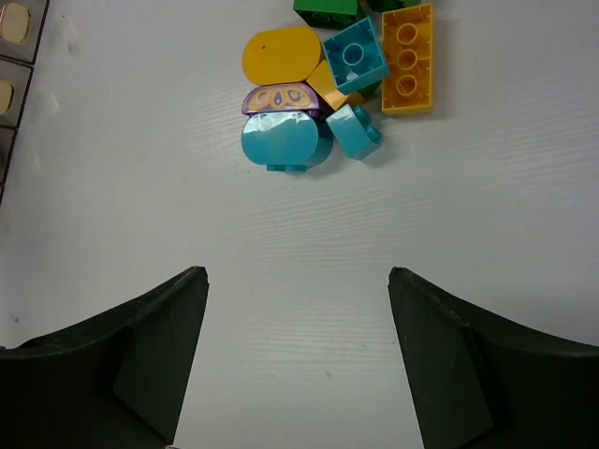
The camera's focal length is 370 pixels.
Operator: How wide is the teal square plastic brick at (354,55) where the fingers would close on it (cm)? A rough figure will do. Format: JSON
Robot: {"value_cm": 3}
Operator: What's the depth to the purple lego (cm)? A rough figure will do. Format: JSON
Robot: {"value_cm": 26}
